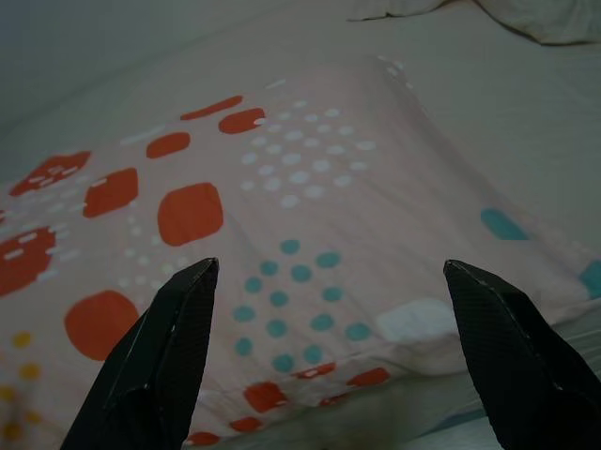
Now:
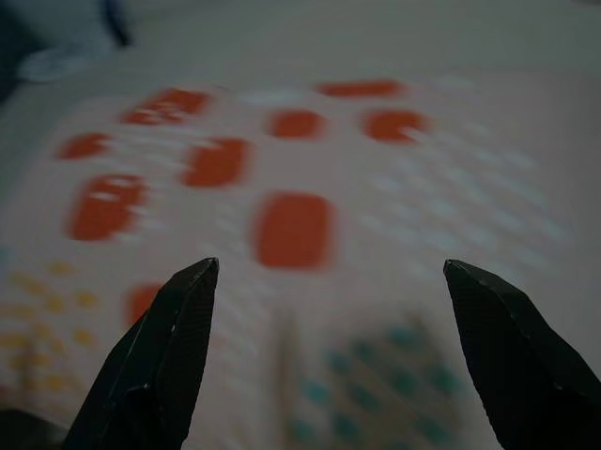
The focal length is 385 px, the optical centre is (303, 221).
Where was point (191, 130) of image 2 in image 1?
[81, 178]
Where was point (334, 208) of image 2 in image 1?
[218, 187]
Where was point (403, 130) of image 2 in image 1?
[252, 121]
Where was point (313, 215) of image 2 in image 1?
[203, 197]
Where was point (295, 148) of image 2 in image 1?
[174, 160]
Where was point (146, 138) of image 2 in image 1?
[41, 198]
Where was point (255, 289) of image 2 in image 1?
[175, 265]
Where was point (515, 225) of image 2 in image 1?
[344, 151]
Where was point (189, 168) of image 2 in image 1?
[88, 204]
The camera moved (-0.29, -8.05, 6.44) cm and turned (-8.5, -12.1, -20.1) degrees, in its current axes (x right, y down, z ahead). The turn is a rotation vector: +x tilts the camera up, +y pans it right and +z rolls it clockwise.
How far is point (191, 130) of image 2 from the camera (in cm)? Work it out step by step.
In image 1: (81, 178)
Lens distortion: small
With the camera's turn undone = (81, 178) rotated by (8.5, 12.1, 20.1) degrees = (207, 69)
Parallax in y = 69 - 130 = -61 px
Pixels from centre = 69 - 221 = -152 px
Depth = (focal length × move down - pixels from centre × move ahead) / parallax = (385 × (-8.05) - (-152) × 6.44) / (-61) = (-3099.25 - (-978.88)) / (-61) = -2120.37 / (-61) = 34.8 cm
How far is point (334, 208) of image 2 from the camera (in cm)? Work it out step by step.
In image 1: (218, 187)
Lens distortion: small
With the camera's turn undone = (218, 187) rotated by (8.5, 12.1, 20.1) degrees = (325, 117)
Parallax in y = 117 - 208 = -91 px
Pixels from centre = 117 - 221 = -104 px
Depth = (focal length × move down - pixels from centre × move ahead) / parallax = (385 × (-8.05) - (-104) × 6.44) / (-91) = (-3099.25 - (-669.76)) / (-91) = -2429.49 / (-91) = 26.7 cm
